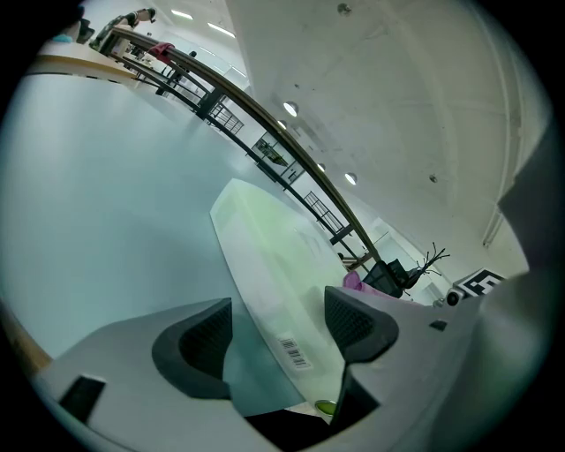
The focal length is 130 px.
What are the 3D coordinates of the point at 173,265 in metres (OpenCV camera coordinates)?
(-0.089, 0.032, 0.088)

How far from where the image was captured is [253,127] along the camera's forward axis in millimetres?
5825

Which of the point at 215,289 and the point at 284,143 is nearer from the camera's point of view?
the point at 215,289

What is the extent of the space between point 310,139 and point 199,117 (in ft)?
21.807

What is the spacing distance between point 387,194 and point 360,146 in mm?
2299

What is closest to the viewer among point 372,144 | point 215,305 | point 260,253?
point 215,305

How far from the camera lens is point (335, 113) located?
135.03 inches

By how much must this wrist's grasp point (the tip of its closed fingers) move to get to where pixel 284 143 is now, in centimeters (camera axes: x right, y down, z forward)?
(0.0, -57.3, 64.8)

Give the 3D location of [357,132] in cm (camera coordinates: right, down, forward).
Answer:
(240.9, -305.2, 350.0)

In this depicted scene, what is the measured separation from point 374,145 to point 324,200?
3.432 meters

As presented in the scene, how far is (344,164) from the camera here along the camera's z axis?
5.499 metres

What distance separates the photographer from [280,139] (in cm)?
74.5

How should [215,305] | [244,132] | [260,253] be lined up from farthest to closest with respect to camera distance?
[244,132] → [260,253] → [215,305]

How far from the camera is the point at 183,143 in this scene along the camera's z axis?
231 mm

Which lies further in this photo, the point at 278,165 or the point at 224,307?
the point at 278,165

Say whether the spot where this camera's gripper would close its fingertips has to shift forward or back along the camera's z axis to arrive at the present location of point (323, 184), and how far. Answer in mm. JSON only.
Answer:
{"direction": "forward", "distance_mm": 822}

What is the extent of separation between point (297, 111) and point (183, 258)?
15.576ft

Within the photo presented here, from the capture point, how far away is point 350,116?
10.212ft

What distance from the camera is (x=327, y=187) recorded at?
0.940 metres

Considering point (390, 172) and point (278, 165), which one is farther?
point (278, 165)

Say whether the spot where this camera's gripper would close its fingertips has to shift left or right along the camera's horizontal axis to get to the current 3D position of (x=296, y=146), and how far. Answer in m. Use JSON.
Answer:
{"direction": "right", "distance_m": 0.073}

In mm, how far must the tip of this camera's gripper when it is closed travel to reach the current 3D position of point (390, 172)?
5470

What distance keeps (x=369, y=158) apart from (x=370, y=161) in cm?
17.2

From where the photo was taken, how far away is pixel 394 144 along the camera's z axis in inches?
106.65

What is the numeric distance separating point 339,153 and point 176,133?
247.86 inches

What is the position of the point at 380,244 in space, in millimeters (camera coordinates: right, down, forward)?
(4280, 845, 5114)

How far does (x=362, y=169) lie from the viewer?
4.789 m
